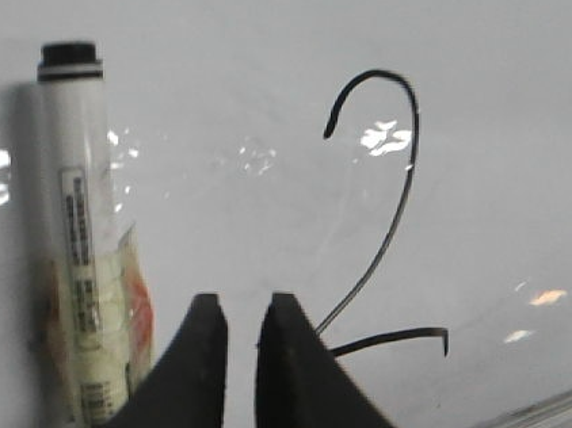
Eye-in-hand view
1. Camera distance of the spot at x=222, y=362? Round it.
I'd estimate 10 cm.
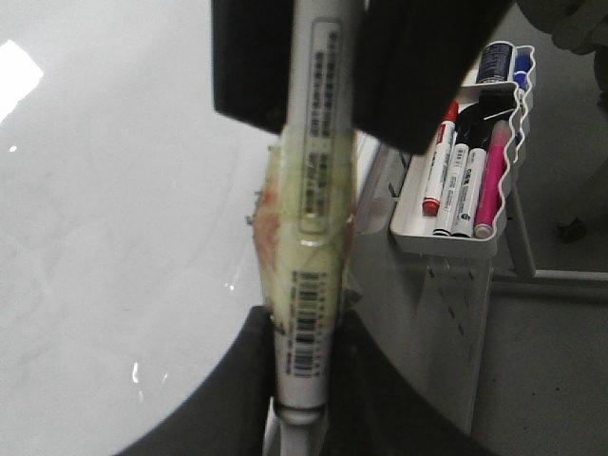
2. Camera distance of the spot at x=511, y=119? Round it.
I'd estimate 45 cm.
